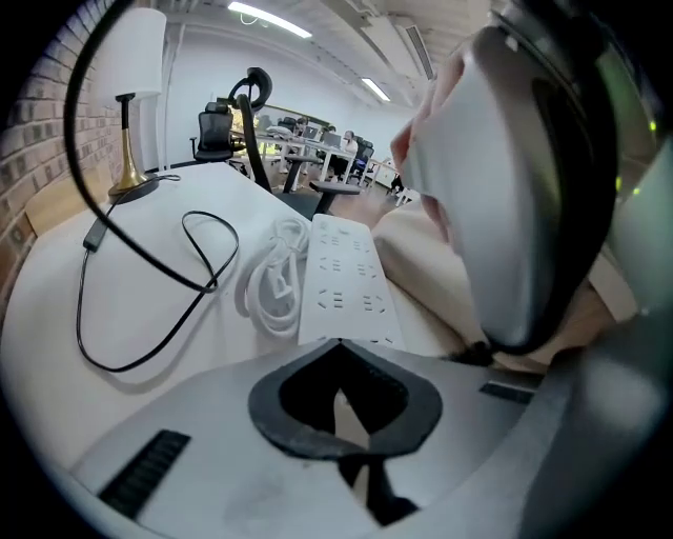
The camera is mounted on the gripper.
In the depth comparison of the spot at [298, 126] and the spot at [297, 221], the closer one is the spot at [297, 221].
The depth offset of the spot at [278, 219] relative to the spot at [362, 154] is -304.0cm.
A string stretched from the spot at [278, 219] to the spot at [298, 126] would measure 366.4cm.
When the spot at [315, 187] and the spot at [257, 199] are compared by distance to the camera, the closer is the spot at [257, 199].
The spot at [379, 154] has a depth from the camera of 361.6cm.
